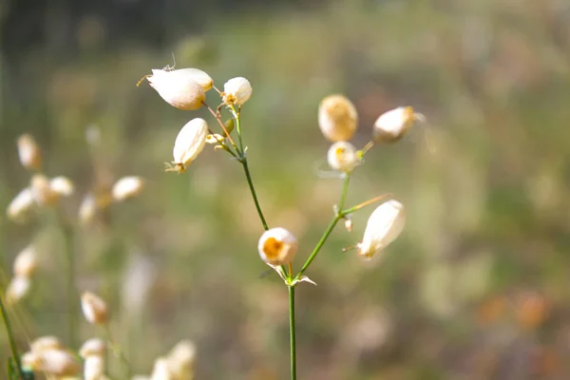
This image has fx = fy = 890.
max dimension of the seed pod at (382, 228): 15 mm
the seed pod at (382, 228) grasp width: 8 mm
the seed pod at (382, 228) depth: 207 mm
